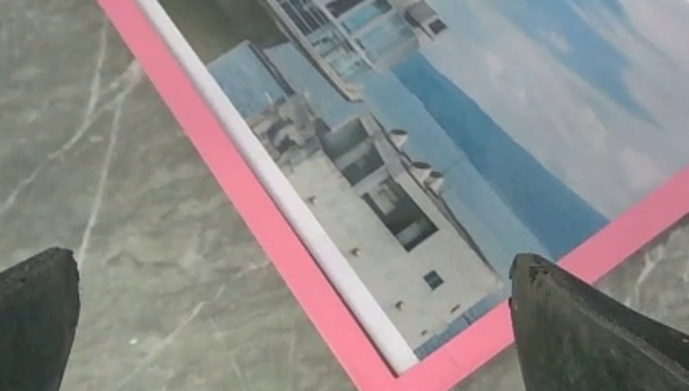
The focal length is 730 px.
**Question:** Could you estimate how far point [614, 108] is from the camera? Tell me briefly.
**Answer:** Roughly 0.446m from the viewpoint.

**Question:** In the actual world, point [41, 295] is how far from point [250, 230]? Tell me briefly.
**Answer:** It comes to 0.301m.

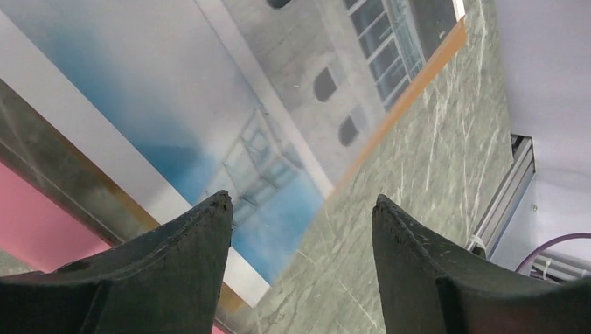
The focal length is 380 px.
**Question:** Could you estimate how far point [132, 4] is from the camera? Tell me briefly.
**Answer:** Roughly 0.152m from the viewpoint.

**Question:** In the actual world, point [412, 325] is how far from point [132, 4]? Tell me briefly.
**Answer:** It comes to 0.152m.

